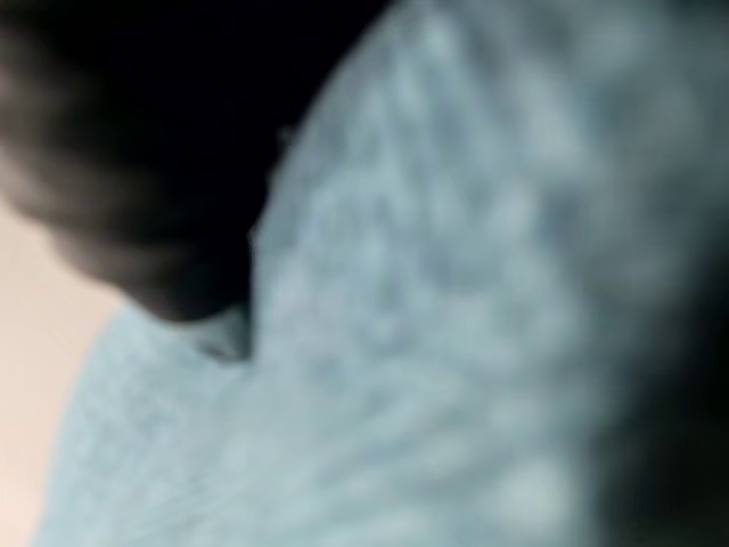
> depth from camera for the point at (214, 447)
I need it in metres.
about 0.077m
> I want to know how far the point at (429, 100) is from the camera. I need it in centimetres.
about 5.3cm
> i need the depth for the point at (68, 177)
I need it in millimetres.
about 52mm
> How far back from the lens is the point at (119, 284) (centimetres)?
about 6.5cm
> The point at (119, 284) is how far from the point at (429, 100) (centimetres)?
about 6.1cm
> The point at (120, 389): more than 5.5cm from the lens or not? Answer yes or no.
yes
